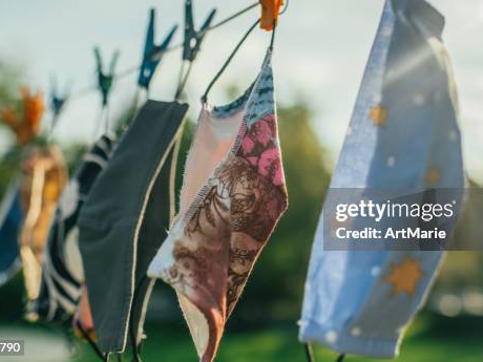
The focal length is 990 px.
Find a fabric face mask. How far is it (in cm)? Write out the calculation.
Position in the image: (387, 161)
Edge pixels: (353, 353), (425, 3)
Span in the image = √((425 - 353)² + (353 - 3)²) = 357 px
True span ≈ 19.6 cm
Depth = focal length · true span / span in the image = 990 · 19.6 / 357 = 54.4 cm
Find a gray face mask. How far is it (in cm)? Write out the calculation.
Position in the image: (130, 222)
Edge pixels: (101, 350), (155, 101)
Span in the image = √((155 - 101)² + (350 - 101)²) = 255 px
True span ≈ 18.1 cm
Depth = focal length · true span / span in the image = 990 · 18.1 / 255 = 70.3 cm
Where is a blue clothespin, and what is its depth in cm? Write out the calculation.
Position in the image: (152, 52)
Edge pixels: (145, 88), (153, 8)
Span in the image = √((153 - 145)² + (88 - 8)²) = 80 px
True span ≈ 6.5 cm
Depth = focal length · true span / span in the image = 990 · 6.5 / 80 = 80.4 cm
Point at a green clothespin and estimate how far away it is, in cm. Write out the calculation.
Position in the image: (105, 76)
Edge pixels: (98, 47), (105, 106)
Span in the image = √((105 - 98)² + (106 - 47)²) = 59 px
True span ≈ 5.5 cm
Depth = focal length · true span / span in the image = 990 · 5.5 / 59 = 92.3 cm
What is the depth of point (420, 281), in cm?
53.7
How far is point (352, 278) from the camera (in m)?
0.54
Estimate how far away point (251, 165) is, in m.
0.60
